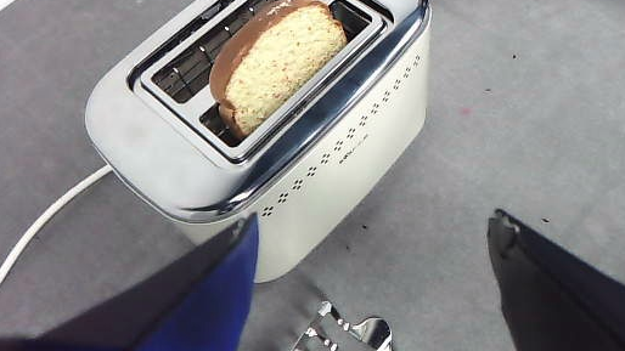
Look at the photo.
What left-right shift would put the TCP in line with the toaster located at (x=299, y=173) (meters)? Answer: 0.052 meters left.
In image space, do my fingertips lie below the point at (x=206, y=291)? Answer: No.
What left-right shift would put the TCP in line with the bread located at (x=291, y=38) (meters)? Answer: 0.057 meters left.
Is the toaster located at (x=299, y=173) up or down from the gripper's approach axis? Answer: Down.
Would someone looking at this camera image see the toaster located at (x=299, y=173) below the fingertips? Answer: No.
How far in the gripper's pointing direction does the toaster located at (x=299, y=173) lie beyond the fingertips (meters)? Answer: Approximately 0.224 meters.
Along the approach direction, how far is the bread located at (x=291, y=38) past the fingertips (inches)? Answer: Approximately 9.9 inches.
